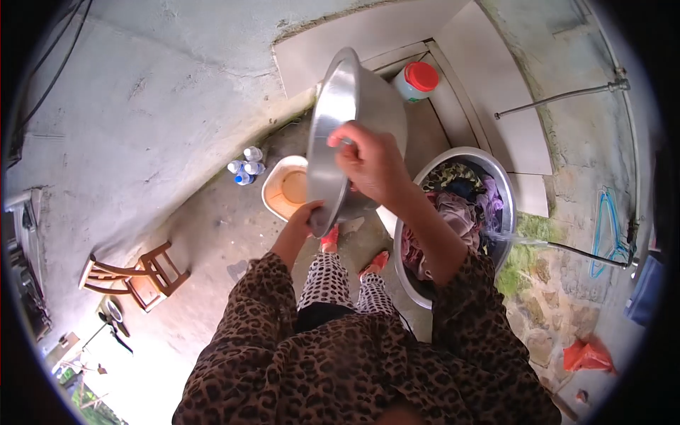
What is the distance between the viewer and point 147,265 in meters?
0.853

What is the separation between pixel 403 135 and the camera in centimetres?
35.9

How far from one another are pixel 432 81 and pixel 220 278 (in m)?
1.603

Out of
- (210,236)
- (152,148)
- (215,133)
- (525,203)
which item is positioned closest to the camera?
(152,148)

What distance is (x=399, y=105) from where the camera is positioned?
1.207 ft

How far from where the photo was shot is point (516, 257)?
1047 mm

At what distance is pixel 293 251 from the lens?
0.478 m

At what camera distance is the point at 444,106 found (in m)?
0.957

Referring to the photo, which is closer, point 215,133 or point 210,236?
point 215,133

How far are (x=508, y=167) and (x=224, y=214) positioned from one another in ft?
5.181

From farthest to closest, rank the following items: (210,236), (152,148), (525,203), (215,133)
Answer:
(210,236) → (525,203) → (215,133) → (152,148)

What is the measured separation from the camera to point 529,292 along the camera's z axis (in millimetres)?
994

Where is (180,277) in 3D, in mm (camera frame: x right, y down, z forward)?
(-1028, 509, 1082)

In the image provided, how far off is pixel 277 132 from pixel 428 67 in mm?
874

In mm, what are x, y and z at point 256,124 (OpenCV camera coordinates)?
(-356, -328, 859)

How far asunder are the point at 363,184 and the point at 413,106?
2.940 ft

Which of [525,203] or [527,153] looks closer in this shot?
[527,153]

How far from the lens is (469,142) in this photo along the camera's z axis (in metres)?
0.937

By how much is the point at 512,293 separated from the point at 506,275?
0.579ft

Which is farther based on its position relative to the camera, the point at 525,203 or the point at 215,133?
the point at 525,203

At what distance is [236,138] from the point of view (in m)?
0.854

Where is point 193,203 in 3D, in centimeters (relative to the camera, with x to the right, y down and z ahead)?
(-88.2, 2.1, 111.2)

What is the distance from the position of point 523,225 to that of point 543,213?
0.686ft
